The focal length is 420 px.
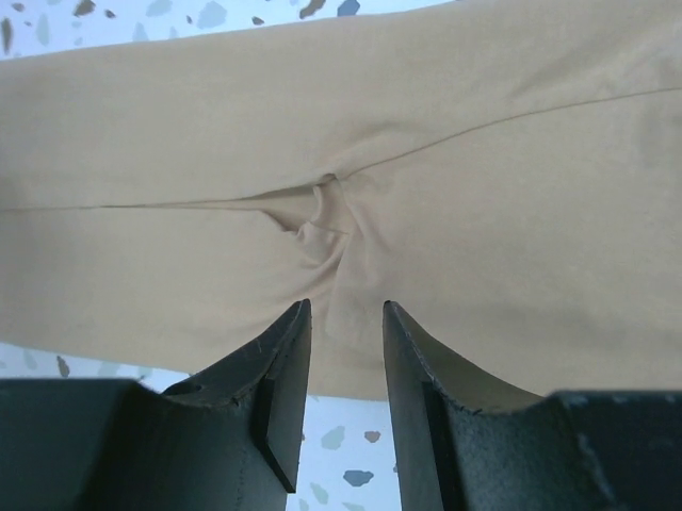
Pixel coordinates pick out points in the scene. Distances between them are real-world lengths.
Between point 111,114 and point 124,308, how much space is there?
5.49 inches

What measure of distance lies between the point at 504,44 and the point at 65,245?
332 mm

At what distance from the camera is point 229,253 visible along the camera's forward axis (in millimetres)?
274

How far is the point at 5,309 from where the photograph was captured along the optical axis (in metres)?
0.34

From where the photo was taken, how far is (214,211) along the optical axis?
27.4 centimetres

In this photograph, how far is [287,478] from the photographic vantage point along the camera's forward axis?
9.6cm

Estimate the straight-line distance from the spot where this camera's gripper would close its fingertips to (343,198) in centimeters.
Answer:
11.3

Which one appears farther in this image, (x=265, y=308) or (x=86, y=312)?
(x=86, y=312)

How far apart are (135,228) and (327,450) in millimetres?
202

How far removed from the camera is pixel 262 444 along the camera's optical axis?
0.07 metres

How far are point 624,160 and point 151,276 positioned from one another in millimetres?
297

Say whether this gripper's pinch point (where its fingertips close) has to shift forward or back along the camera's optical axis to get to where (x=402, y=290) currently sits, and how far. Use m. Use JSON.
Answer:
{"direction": "forward", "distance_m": 0.093}

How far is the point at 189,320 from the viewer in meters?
0.29

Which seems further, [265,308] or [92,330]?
[92,330]

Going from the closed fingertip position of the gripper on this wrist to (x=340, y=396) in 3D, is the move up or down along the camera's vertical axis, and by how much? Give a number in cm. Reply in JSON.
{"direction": "down", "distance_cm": 6.6}

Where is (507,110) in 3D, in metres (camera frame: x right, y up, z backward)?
(0.082, 0.079, -0.217)

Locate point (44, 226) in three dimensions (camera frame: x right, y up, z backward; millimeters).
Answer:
(-239, 28, -324)

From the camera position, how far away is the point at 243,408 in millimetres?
62

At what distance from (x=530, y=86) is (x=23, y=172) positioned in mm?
367

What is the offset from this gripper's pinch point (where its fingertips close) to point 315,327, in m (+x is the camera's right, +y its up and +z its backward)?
(-0.019, -0.023, -0.111)

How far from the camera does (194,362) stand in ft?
0.95

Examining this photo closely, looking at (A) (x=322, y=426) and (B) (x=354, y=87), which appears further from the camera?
(A) (x=322, y=426)

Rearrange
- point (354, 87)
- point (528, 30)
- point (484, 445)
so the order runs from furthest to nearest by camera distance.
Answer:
point (354, 87) → point (528, 30) → point (484, 445)

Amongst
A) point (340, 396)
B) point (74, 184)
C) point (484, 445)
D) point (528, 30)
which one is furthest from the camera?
point (74, 184)

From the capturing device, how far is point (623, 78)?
7.91 inches

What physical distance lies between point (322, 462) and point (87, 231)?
23.8 cm

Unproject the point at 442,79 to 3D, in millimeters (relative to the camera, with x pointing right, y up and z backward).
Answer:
(50, 99, -226)
